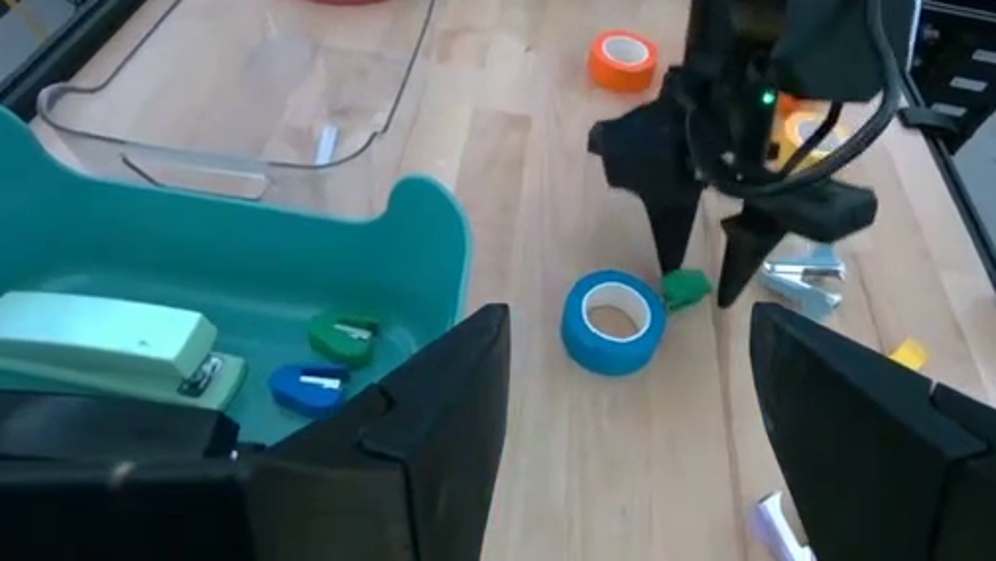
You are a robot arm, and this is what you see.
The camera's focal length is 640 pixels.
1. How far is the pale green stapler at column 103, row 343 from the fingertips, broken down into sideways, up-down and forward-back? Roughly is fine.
227 mm left, 102 mm down, 158 mm forward
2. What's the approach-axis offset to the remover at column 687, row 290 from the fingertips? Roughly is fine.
275 mm
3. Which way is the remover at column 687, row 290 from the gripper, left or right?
right
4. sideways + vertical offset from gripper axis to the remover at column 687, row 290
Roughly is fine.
66 mm right, 132 mm down
